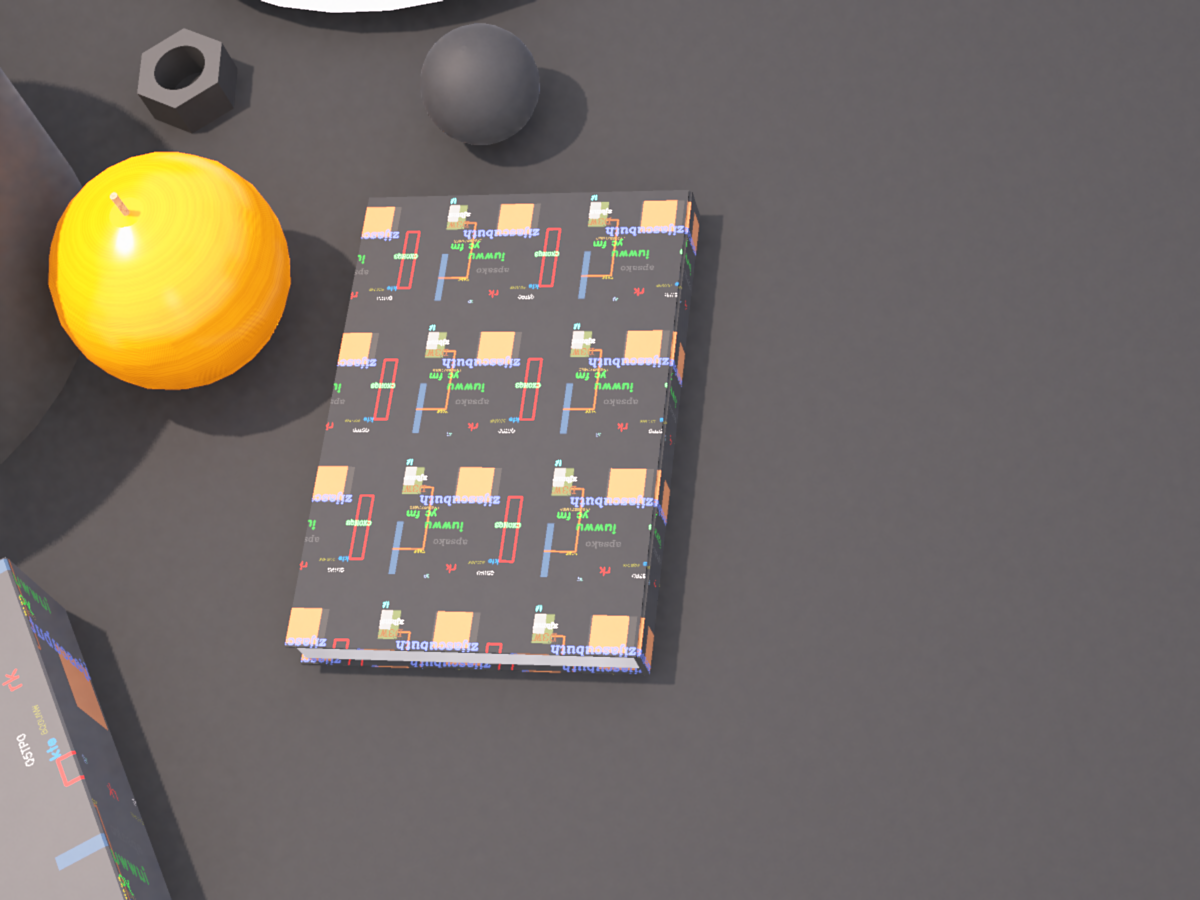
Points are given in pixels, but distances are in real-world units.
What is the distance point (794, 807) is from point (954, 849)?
49mm

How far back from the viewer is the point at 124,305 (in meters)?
0.71

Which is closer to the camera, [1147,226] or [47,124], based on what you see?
[1147,226]

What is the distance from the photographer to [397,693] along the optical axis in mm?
699

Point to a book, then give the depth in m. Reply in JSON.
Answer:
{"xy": [501, 435], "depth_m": 0.715}

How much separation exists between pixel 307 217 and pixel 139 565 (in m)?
0.14

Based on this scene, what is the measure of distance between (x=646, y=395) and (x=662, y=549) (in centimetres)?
5.1

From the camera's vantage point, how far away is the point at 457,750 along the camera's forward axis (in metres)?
0.69

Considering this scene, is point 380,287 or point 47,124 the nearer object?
point 380,287

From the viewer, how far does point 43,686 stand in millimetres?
675

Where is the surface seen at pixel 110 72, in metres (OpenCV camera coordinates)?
(-0.191, -0.147, 0.845)

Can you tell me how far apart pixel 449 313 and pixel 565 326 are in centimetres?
4.2

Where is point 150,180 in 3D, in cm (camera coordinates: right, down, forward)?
(-14.9, -9.0, 72.1)

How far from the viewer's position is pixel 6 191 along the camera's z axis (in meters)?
0.73

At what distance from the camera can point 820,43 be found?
2.550 ft

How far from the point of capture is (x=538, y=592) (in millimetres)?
686

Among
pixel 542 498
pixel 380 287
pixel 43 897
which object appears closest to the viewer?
pixel 43 897

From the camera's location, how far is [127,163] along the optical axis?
2.404ft
